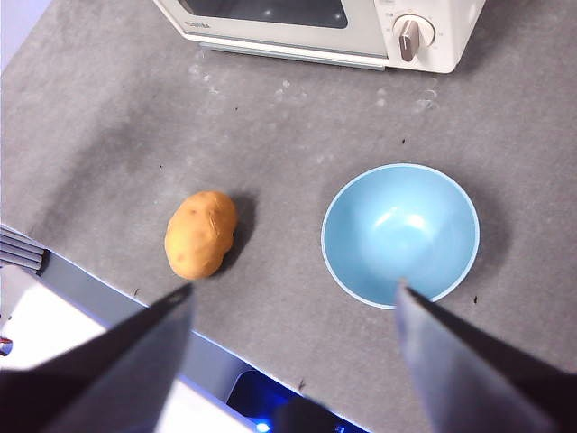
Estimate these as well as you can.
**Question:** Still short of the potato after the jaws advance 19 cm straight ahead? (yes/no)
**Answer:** yes

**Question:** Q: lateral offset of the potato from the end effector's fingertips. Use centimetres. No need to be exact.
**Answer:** 9 cm to the left

